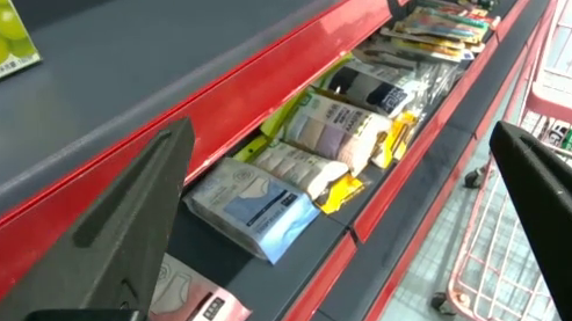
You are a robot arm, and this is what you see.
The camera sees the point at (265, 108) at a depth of 239mm.
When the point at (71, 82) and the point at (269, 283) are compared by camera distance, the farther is the point at (269, 283).
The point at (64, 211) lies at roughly 170mm from the camera.
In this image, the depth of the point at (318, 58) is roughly 267mm.
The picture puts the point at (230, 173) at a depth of 662mm.
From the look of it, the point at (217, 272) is 566mm from the camera.
